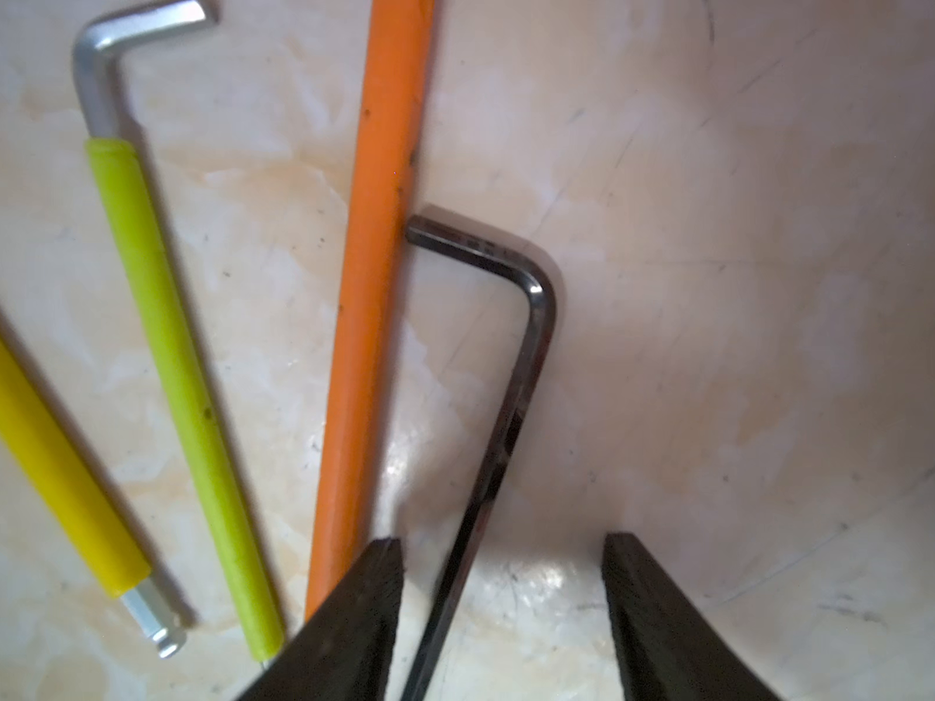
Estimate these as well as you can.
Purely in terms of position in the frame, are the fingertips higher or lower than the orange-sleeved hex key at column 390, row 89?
lower
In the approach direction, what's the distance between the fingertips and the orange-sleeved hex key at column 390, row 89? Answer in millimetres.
~28 mm
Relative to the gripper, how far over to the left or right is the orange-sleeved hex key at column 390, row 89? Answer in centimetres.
2.1 cm left
